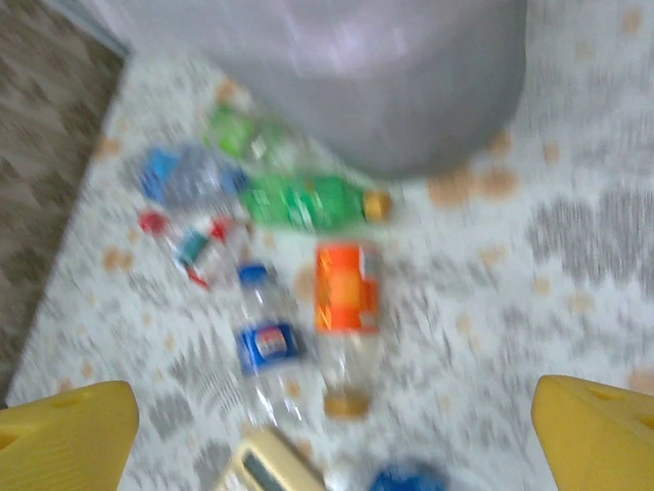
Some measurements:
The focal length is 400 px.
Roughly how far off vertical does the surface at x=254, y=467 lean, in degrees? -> 78 deg
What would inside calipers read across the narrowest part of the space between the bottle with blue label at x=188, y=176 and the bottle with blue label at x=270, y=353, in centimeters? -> 9.3 centimeters
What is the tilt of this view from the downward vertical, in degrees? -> 32 deg
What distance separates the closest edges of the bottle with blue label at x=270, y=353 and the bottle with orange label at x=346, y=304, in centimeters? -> 2.3 centimeters
